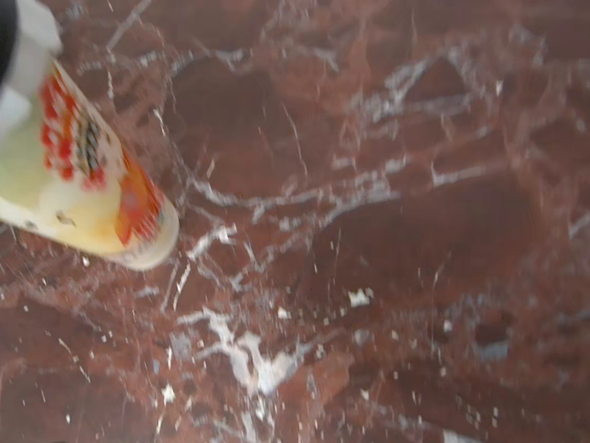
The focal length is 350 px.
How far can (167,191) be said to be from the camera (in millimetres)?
286

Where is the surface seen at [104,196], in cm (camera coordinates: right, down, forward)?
(-10.4, -1.3, 17.9)

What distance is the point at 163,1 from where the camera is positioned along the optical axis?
0.369m

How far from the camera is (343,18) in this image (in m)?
0.322

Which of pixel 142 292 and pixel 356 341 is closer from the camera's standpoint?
pixel 356 341

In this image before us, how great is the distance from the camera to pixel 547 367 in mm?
210

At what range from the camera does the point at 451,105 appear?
0.909 feet

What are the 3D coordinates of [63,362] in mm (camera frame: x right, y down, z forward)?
(-181, 102, 244)

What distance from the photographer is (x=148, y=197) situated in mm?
222

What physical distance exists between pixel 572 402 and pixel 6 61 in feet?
0.969

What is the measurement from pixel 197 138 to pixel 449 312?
22.4 cm

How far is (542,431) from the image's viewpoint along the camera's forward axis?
0.199 meters

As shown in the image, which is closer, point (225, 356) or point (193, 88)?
point (225, 356)

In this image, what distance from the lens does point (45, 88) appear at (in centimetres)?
13.2

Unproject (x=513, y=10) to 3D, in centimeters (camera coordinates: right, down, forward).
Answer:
(15.3, -14.0, 29.8)

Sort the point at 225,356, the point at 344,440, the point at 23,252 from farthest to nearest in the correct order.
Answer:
the point at 23,252 → the point at 225,356 → the point at 344,440

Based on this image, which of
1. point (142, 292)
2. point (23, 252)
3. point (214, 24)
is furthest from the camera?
point (214, 24)

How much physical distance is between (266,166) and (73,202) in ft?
0.488

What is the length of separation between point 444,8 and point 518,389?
0.257 m

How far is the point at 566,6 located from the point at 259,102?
8.68 inches

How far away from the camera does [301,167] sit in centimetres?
27.6

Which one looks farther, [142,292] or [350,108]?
[350,108]

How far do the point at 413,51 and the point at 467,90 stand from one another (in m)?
0.050
